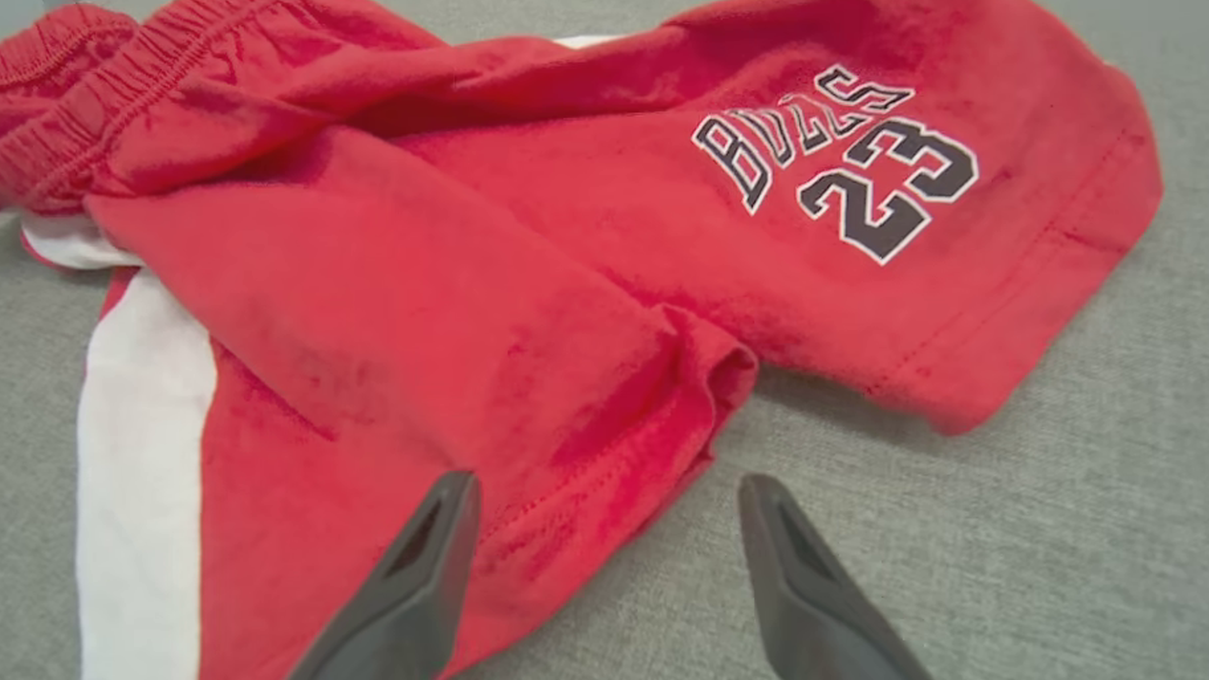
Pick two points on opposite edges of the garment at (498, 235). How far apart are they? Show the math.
Real span ~ 26.5 cm
Opposite edges: (80, 417), (1033, 4)
Apparent span = sqrt((1033 - 80)**2 + (417 - 4)**2) = 1039 px
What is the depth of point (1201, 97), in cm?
19.8
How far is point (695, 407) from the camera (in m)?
0.127
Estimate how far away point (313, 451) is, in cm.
14.7
